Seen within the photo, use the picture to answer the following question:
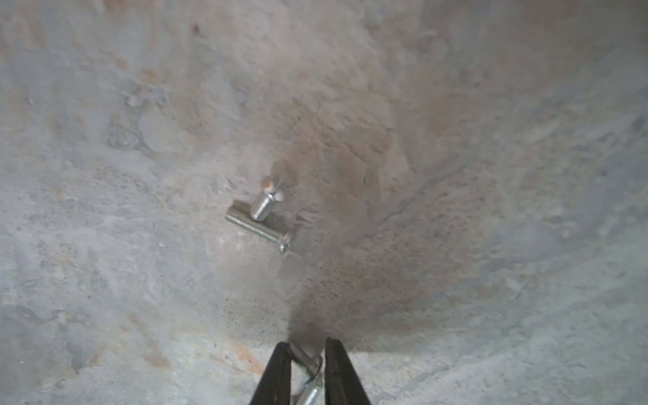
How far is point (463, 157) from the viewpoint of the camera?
76 millimetres

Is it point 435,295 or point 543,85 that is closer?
point 543,85

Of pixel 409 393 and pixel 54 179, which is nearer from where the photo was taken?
pixel 54 179

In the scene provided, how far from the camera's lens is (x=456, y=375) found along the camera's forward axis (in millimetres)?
104

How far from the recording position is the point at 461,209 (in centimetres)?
8.1

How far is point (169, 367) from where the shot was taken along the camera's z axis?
107 mm

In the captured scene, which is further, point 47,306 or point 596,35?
point 47,306

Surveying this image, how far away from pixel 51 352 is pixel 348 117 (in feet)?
0.532

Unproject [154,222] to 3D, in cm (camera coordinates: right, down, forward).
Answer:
(-5.9, 0.7, 8.4)

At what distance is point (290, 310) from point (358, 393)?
3.7 cm

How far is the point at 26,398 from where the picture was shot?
11.7cm

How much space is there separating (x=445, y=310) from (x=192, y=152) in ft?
0.329

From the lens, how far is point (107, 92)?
2.76 inches

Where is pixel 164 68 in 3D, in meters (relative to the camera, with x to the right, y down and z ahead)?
(-0.045, -0.035, 0.068)

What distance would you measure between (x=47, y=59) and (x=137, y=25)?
30 mm

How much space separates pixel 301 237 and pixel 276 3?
0.062m

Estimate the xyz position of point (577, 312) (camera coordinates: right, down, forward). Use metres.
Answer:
(0.088, 0.036, 0.093)

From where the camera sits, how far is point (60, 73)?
6.9 cm

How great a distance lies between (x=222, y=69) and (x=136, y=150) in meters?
0.037

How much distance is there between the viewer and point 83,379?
111 mm

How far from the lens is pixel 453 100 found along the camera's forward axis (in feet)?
0.232
